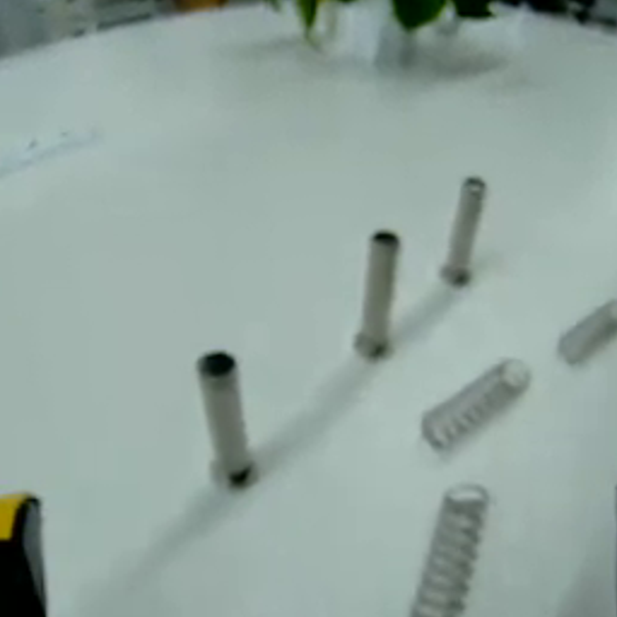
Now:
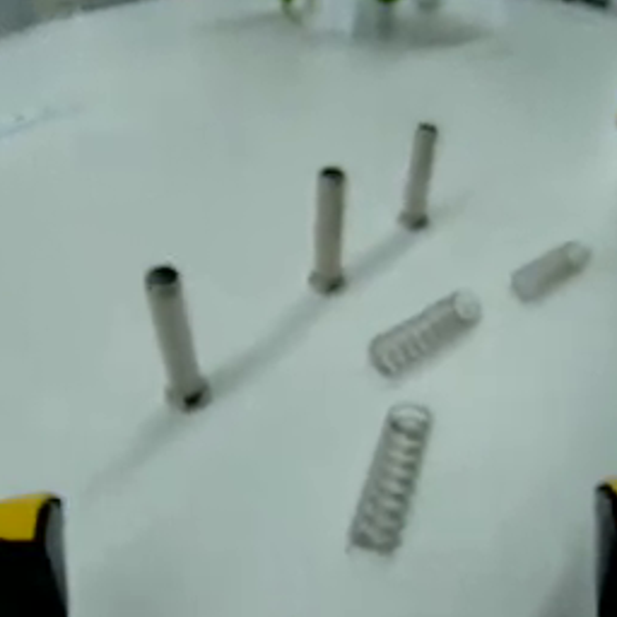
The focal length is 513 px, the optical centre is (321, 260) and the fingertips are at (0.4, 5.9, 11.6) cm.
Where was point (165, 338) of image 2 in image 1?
[214, 421]
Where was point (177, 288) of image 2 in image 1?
[232, 377]
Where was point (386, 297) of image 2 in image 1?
[433, 361]
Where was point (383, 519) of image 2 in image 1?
[443, 601]
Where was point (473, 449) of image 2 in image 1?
[527, 525]
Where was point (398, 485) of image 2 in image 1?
[457, 567]
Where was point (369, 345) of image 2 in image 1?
[422, 419]
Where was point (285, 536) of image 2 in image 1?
out of view
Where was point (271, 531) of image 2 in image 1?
[328, 616]
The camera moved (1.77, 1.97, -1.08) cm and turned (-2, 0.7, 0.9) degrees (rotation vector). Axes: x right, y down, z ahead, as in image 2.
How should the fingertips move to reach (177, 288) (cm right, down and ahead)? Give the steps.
Match in image 1: (232, 377)
Lens distortion: small
Without the rotation = (232, 377) rotated by (2, -0.7, -0.9) degrees = (228, 360)
Shift in y = 360 - 288 = 72 px
Pixels from centre = 360 - 260 = 100 px
Depth = (focal length × move down - pixels from centre × move ahead) / shift = (513 × 1.97 - 100 × (-1.08)) / 72 = (1010.61 - (-108)) / 72 = 1118.61 / 72 = 15.5 cm
Right of the camera = (x - centre x) × depth / focal length = (177 - 321) × 15.5 / 513 = -4.4 cm
Down from the camera = (y - centre y) × depth / focal length = (288 - 260) × 15.5 / 513 = 0.8 cm
Offset = (right, down, depth) - fingertips = (-4.4, 0.8, 15.5) - (0.4, 5.9, 11.6) = (-4.8, -5.1, 3.9) cm
If I closed now, would that point be between the fingertips? no
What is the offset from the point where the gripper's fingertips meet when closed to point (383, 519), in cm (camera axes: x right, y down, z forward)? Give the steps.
Match in image 1: (443, 601)
Lens distortion: too large to triangulate
Depth by eye ≈ 14.7 cm
Right of the camera ≈ 2.0 cm
Down from the camera ≈ 8.2 cm
Offset = (right, down, depth) - fingertips = (2.0, 8.2, 14.7) - (0.4, 5.9, 11.6) = (1.6, 2.3, 3.1) cm
If I closed now, would that point be between the fingertips? no
